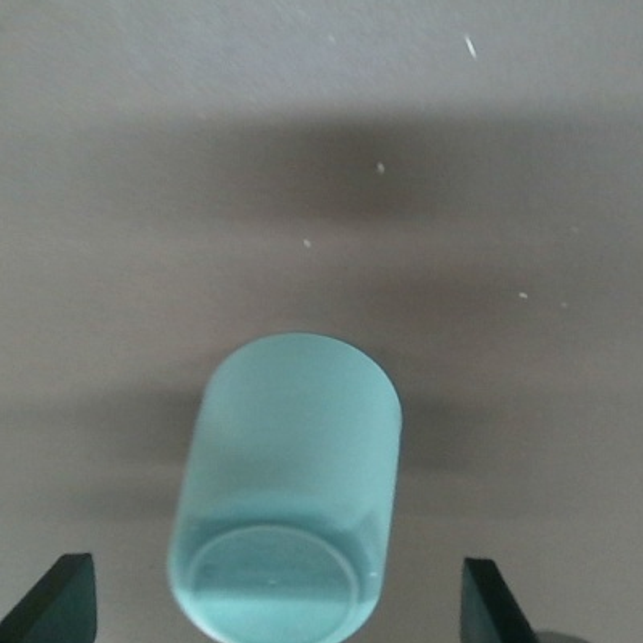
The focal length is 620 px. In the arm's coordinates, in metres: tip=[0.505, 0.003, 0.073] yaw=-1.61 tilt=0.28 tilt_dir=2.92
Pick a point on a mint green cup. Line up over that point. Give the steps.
Mint green cup: pixel (285, 497)
Going straight down, the gripper lands at: (284, 572)
Offset right in the picture ≈ 0.002 m
Offset up in the picture ≈ 0.026 m
Picture right, in the arm's axes = (cos(yaw), sin(yaw)) = (cos(-1.61), sin(-1.61)) = (-0.039, -0.999)
Picture up, in the arm's axes = (-sin(yaw), cos(yaw)) = (0.999, -0.039)
Move = offset right × picture right + offset up × picture up = 0.002 × (-0.039, -0.999) + 0.026 × (0.999, -0.039) = (0.026, -0.003) m
Target = tip + move = (0.505, 0.003) + (0.026, -0.003) = (0.531, 0.000) m
Length of the move = √(0.026² + (-0.003)²) = 0.026 m
Already lined up (within 0.02 m)? 0.026 ≥ 0.02, so no
